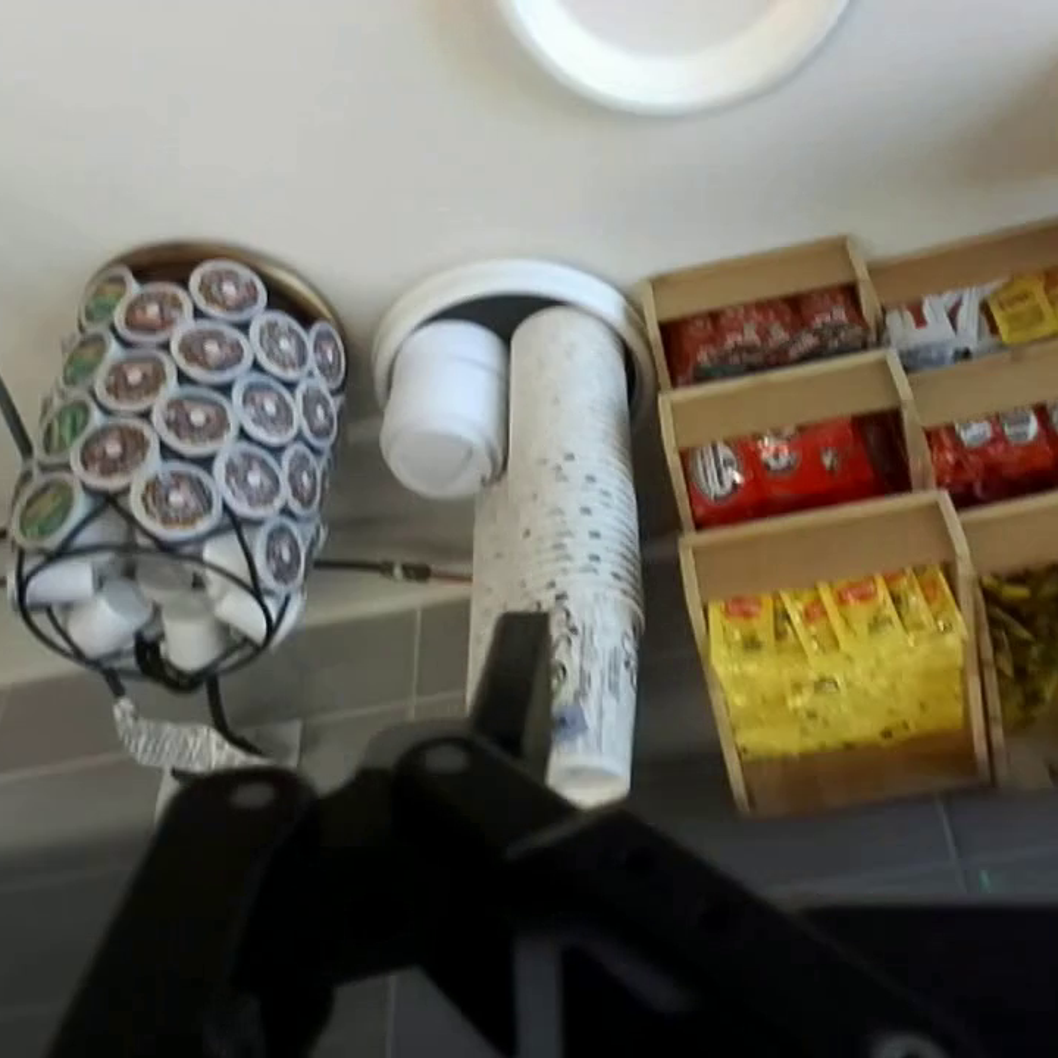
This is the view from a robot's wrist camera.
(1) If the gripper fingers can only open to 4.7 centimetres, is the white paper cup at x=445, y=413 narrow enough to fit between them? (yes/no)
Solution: No.
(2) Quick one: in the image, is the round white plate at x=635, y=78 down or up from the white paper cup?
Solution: Up.
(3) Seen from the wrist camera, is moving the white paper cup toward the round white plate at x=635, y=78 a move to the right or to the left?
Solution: Right.
